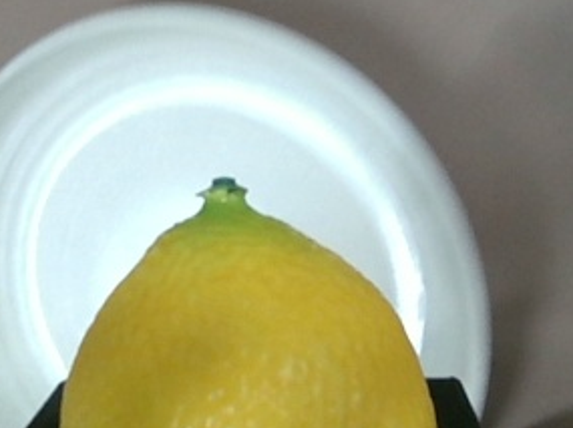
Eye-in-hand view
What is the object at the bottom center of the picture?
A lemon

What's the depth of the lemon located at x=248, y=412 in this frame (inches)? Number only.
4.9

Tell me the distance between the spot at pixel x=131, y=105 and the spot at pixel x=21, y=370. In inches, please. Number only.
4.4

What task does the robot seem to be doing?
The gripper seems to be picking up a piece of fruit or placing it on a plate.

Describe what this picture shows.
A yellow lemon with a green stem end is seen close up in front of a round white plate on a brownish-grey surface, with dark gripper tips at the bottom.

